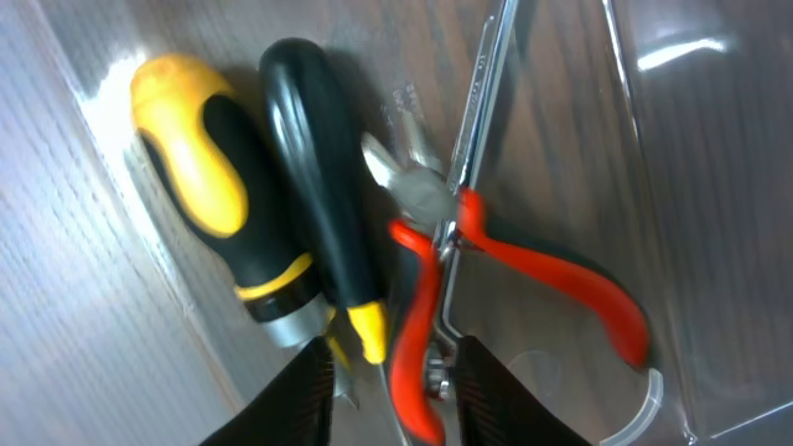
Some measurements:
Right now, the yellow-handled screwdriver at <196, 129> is 7 centimetres from the gripper tips.
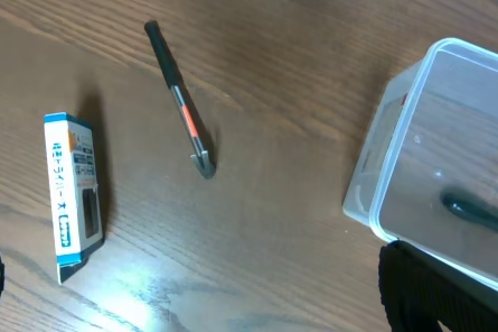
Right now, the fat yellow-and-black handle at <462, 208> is 40 centimetres from the gripper tips.
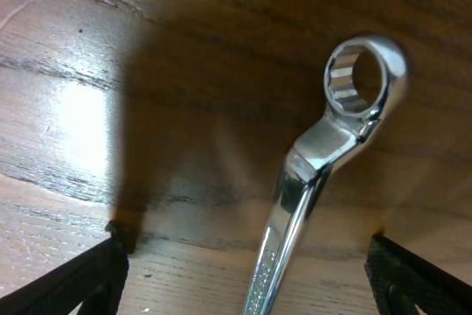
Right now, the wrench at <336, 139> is 5 centimetres from the gripper tips.
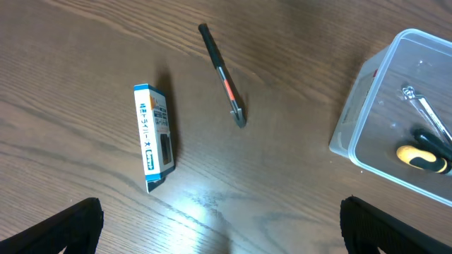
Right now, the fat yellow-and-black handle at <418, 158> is 38 centimetres from the gripper tips.
